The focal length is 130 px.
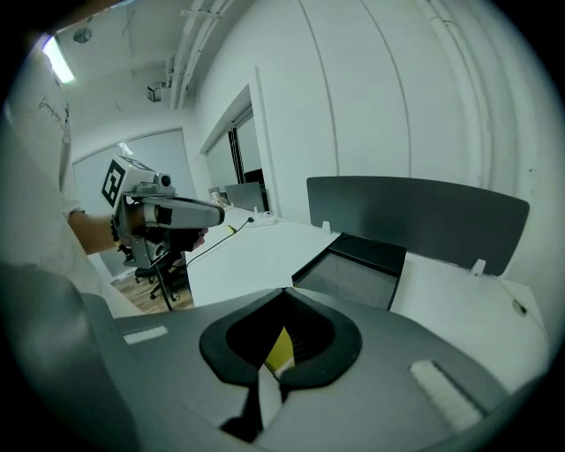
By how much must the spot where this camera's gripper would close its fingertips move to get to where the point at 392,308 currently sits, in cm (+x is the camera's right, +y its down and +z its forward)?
(26.0, 14.6, 12.4)

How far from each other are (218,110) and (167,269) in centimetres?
205.2

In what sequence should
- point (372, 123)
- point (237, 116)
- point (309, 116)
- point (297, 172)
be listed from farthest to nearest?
point (237, 116)
point (297, 172)
point (309, 116)
point (372, 123)

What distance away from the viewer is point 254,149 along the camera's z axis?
1.25 m

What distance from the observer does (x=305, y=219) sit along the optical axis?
83.5cm

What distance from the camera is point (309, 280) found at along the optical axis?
0.961 ft

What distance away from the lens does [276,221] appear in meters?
0.83

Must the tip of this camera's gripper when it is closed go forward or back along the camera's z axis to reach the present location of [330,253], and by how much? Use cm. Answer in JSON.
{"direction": "forward", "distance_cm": 25.6}

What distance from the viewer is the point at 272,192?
93.9 centimetres

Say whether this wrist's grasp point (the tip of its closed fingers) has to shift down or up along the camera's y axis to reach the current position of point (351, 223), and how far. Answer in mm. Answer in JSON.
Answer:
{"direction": "up", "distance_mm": 53}

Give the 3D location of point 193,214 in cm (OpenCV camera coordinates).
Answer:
(-10.8, -1.0, 14.1)

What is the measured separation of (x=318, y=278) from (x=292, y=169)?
2.131 ft

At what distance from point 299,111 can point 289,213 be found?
0.62 metres

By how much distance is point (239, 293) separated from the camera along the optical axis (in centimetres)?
35.3

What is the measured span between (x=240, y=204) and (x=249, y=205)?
20.8 centimetres

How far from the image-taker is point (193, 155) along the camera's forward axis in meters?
2.21

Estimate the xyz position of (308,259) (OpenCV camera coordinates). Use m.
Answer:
(0.084, 0.127, 0.452)

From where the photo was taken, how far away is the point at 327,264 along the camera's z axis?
0.33 m

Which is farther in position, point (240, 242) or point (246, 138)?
point (246, 138)

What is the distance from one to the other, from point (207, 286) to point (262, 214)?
56.7cm

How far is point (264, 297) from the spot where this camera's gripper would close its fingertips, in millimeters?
15

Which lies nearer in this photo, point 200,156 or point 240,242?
point 240,242

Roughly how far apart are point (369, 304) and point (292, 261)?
0.28 metres

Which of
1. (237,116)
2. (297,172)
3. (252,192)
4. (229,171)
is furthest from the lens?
(229,171)

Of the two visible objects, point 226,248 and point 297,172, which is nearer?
point 226,248

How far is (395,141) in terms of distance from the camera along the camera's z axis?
35.2 cm

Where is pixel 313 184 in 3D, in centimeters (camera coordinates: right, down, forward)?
(12.6, -16.6, 55.2)
